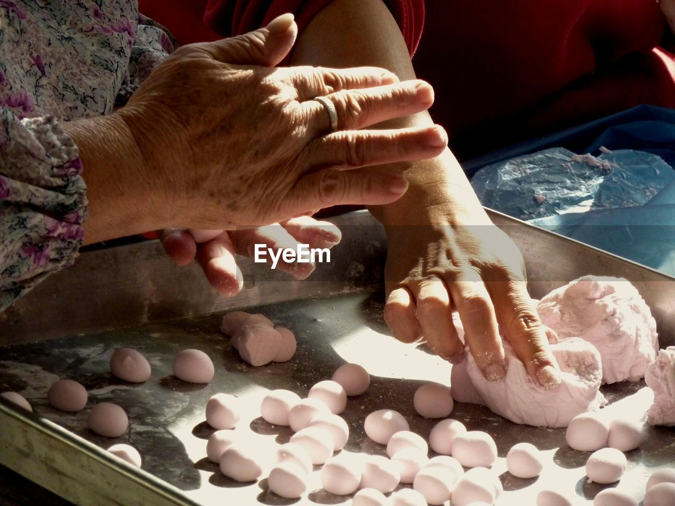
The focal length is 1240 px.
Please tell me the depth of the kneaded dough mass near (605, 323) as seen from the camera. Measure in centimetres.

Close to 80.0 cm.

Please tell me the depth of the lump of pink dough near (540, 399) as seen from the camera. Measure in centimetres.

Close to 74.1 cm.

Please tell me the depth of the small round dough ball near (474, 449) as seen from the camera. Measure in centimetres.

Close to 70.6 cm.

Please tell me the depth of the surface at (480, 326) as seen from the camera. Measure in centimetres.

Close to 74.8 cm.

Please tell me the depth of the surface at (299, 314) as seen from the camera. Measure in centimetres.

Close to 88.7 cm.

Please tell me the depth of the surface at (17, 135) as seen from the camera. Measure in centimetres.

Close to 61.9 cm.

